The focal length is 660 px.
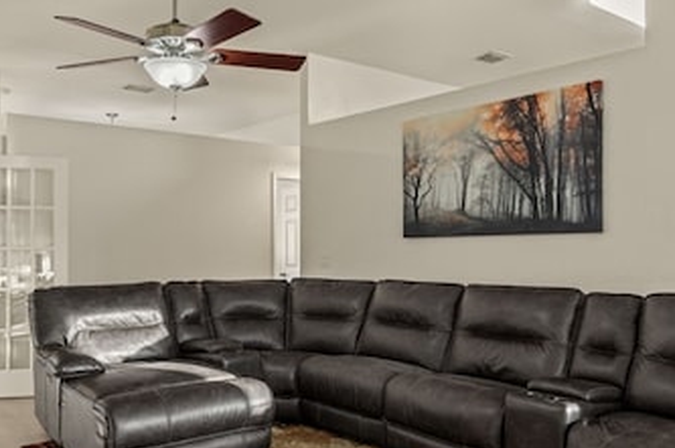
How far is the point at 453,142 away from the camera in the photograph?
4.68 metres

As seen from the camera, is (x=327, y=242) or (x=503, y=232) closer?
(x=503, y=232)

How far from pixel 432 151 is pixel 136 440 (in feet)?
9.36

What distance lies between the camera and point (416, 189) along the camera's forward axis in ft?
16.2

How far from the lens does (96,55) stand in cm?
563

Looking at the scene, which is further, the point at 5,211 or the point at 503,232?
the point at 5,211

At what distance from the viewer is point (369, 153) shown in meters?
5.36

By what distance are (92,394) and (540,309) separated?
2424mm

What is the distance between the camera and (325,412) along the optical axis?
164 inches

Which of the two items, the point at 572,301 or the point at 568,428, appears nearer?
the point at 568,428

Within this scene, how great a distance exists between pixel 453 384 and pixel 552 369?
0.51 meters

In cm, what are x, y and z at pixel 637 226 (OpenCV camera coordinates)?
(159, 2, 378)

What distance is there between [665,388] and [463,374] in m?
1.09

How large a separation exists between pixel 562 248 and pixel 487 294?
52 cm

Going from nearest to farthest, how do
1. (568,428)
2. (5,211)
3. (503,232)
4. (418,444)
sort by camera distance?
(568,428)
(418,444)
(503,232)
(5,211)

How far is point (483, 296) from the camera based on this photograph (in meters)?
4.03

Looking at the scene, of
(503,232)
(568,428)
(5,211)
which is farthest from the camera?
(5,211)

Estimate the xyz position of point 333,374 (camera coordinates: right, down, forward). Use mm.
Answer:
(-36, 937, 4106)

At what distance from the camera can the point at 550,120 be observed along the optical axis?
415 cm

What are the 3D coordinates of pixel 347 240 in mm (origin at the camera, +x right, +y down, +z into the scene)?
(66, 142, 5569)

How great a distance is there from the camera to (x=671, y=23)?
146 inches

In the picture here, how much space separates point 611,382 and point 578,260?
89 cm

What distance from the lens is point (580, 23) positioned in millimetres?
5536
